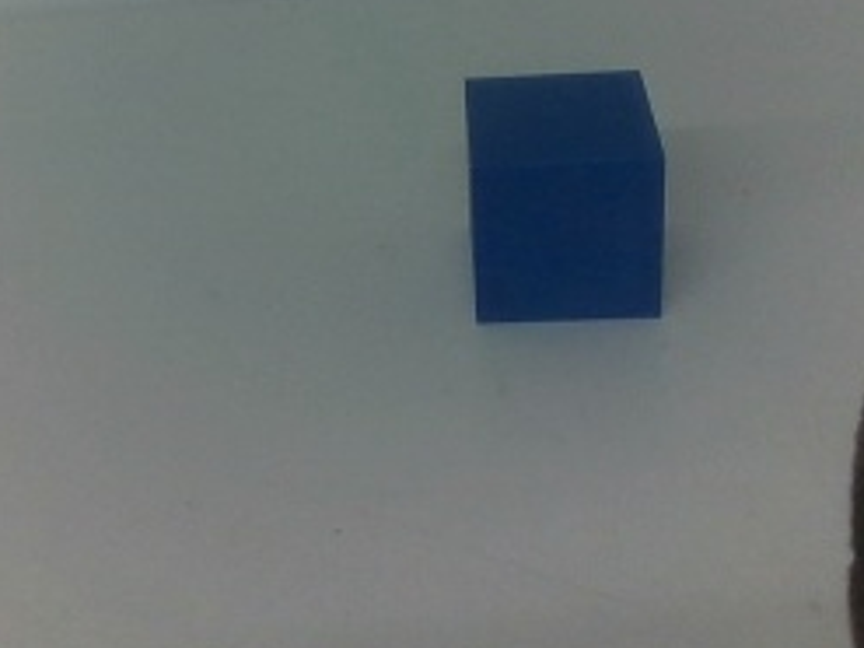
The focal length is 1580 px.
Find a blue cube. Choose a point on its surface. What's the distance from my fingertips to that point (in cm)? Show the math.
Where the fingertips would meet: pixel (384, 484), depth ≈ 11.9 cm
Blue cube: pixel (564, 134), depth ≈ 41.3 cm
Forward = object depth - fingertip depth = 41.3 - 11.9 = 29.4 cm
Right of the fingertips ≈ 5.6 cm
Down from the fingertips ≈ -2.0 cm
Total distance = √(forward² + right² + down²) = √(29.4² + 5.6² + (-2.0)²) = 30.0 cm
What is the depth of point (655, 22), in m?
0.585
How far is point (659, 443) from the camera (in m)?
0.385
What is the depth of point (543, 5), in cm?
60.9
